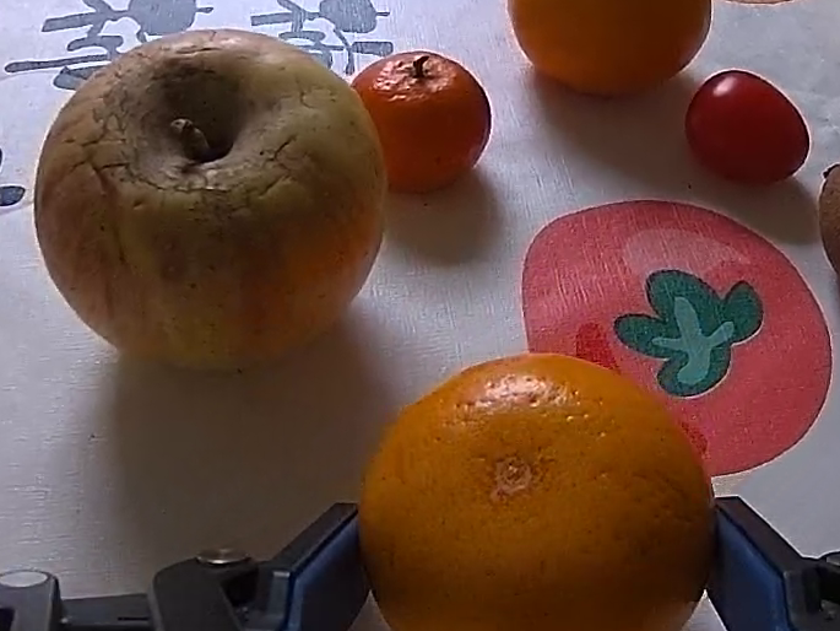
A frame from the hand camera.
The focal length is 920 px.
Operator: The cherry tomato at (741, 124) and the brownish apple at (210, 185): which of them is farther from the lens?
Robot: The cherry tomato.
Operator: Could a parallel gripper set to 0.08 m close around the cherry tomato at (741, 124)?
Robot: Yes.
